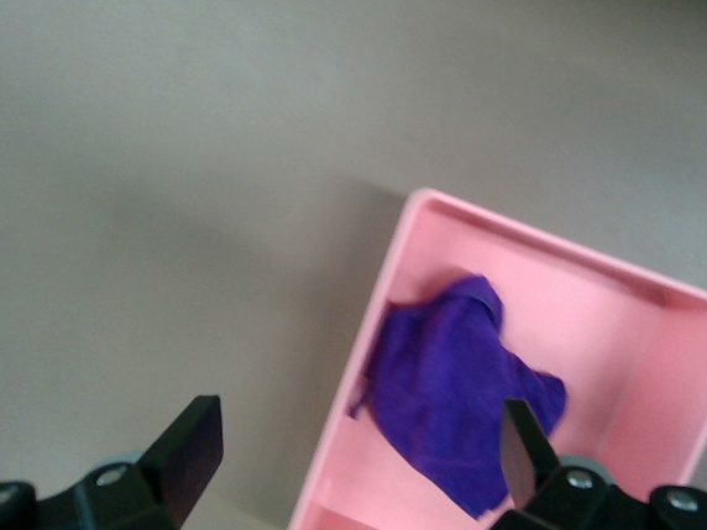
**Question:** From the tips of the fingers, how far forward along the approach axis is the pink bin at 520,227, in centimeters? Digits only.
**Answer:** 15.4

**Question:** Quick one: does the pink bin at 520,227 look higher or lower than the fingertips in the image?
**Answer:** higher

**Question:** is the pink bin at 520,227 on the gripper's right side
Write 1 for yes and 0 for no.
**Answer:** 1

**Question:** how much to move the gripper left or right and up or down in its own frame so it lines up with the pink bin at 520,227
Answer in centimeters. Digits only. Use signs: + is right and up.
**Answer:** (+9.2, +4.7)

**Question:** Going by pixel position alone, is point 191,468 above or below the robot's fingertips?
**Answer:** below

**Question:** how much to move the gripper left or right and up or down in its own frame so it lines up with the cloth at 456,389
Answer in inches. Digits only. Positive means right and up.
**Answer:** (+2.4, -3.7)

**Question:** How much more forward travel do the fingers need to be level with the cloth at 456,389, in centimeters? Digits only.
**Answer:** 22.1

